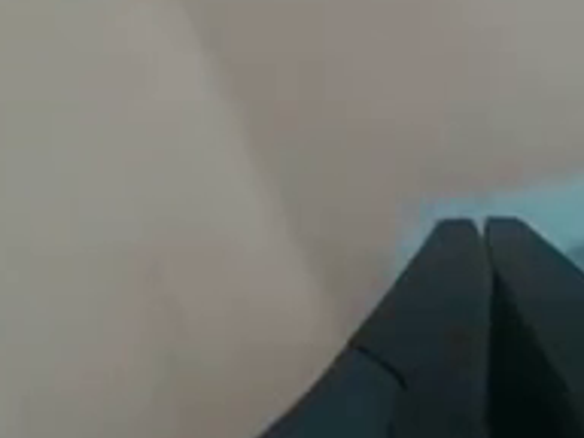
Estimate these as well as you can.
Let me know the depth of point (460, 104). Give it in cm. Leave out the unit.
12.1
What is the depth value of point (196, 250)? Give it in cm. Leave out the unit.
12.6
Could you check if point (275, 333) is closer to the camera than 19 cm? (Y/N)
Y
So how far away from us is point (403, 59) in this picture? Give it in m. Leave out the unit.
0.123
